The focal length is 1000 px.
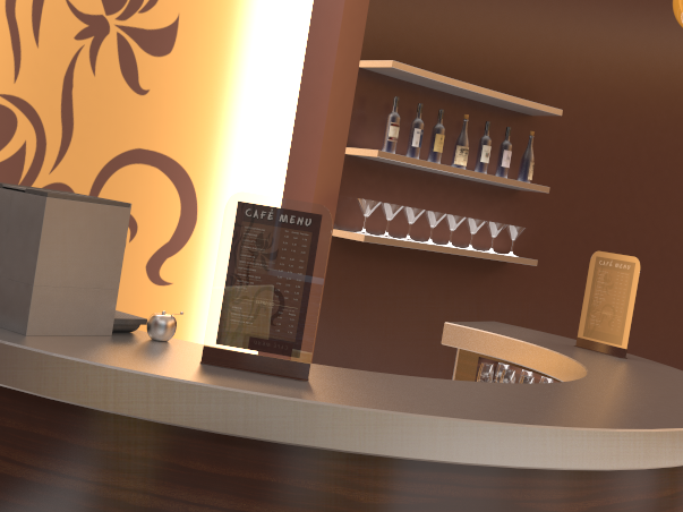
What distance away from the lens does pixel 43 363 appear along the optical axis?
2252 mm

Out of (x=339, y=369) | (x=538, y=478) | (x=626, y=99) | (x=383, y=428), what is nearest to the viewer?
(x=383, y=428)

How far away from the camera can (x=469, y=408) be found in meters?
2.33

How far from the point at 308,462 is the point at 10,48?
308 cm

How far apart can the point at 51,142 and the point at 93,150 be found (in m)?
0.23

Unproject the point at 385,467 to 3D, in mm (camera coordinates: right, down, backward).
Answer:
(98, 464, -2208)

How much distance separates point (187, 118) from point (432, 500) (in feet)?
11.5

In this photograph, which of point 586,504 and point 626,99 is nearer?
point 586,504

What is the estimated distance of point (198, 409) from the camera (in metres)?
2.15

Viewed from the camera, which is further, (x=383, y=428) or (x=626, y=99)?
(x=626, y=99)

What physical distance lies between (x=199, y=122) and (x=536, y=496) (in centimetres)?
354

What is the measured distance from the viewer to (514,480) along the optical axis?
2.29m

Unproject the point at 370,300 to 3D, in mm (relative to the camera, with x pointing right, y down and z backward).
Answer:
(159, 239, -5371)

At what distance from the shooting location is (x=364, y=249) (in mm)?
5296

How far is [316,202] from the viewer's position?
5.27 m

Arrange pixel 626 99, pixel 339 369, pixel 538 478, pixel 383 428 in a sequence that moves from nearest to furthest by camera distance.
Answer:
pixel 383 428 → pixel 538 478 → pixel 339 369 → pixel 626 99

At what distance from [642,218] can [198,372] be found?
182 inches

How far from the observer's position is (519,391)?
270cm

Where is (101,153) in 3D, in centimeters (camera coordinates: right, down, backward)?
(-116, -50, -499)

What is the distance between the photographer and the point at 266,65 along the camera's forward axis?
5671 mm

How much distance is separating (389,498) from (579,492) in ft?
1.61

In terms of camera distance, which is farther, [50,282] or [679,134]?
[679,134]

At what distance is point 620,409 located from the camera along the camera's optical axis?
265 cm
